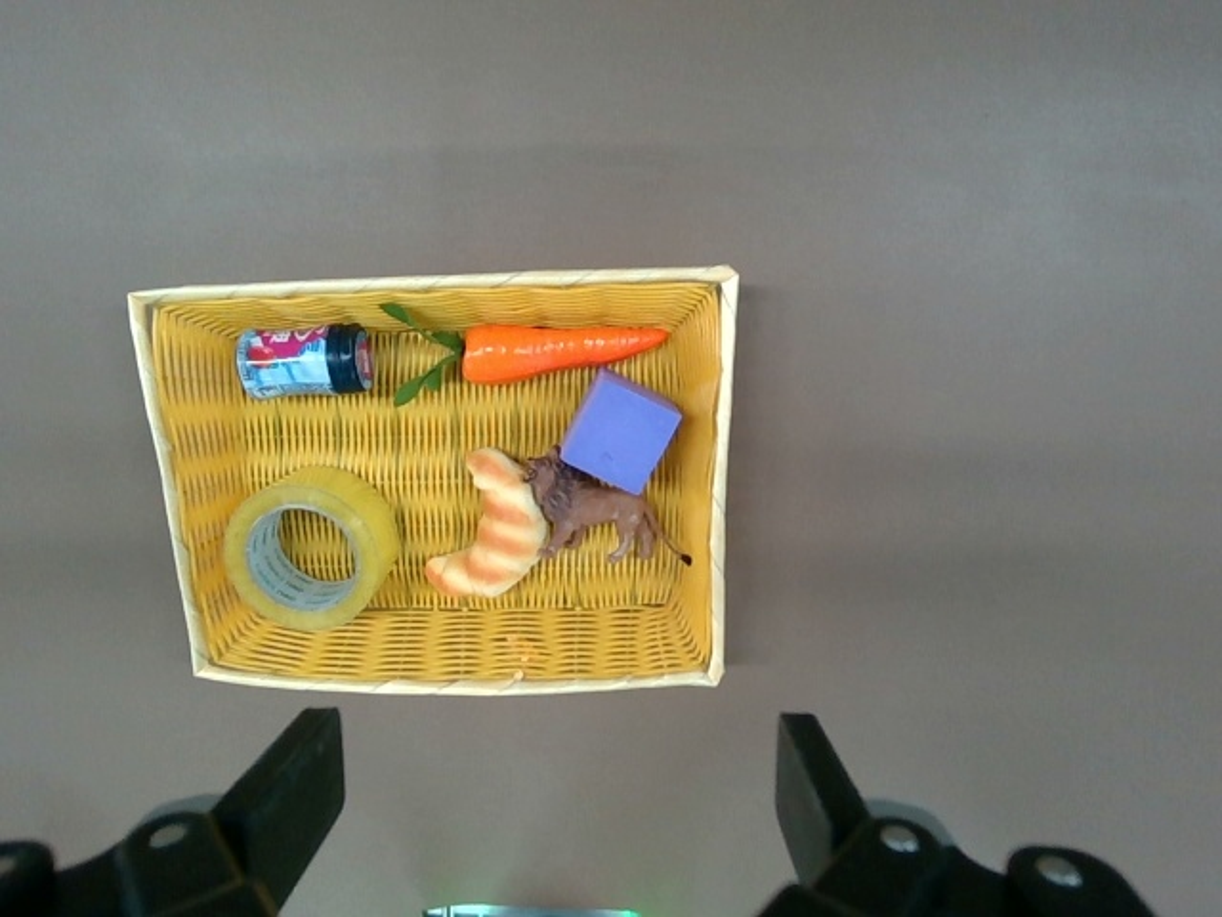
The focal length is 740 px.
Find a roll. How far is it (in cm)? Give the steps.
Position in the image: (302, 602)
Edge pixels: (264, 614), (356, 476)
Apparent size = sqrt((356 - 264)^2 + (614 - 476)^2) = 166 px
True size ≈ 11.9 cm
Depth = focal length * true size / apparent size = 740 * 11.9 / 166 = 53.0 cm
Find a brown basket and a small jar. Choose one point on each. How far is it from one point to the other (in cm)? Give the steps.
Brown basket: pixel (583, 625), depth ≈ 57.2 cm
Small jar: pixel (312, 362), depth ≈ 48.8 cm
Offset across the image ≈ 26.1 cm
Depth offset = 57.2 - 48.8 = 8.4 cm
Straight-line distance = sqrt(offset across the image^2 + depth offset^2) = sqrt(26.1^2 + 8.4^2) = 27.4 cm
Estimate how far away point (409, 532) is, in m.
0.570
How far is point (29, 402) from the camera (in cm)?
55.2
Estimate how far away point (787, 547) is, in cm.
57.3
